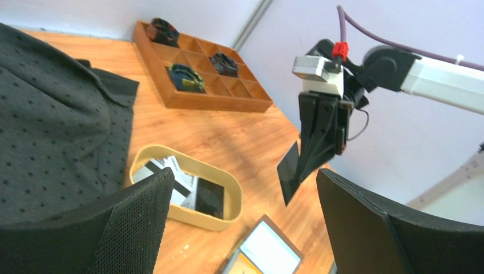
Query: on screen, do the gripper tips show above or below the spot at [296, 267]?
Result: above
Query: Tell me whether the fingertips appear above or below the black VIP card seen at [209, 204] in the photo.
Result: above
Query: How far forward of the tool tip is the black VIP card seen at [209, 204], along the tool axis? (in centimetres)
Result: 10.5 centimeters
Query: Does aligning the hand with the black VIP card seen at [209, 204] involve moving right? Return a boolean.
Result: false
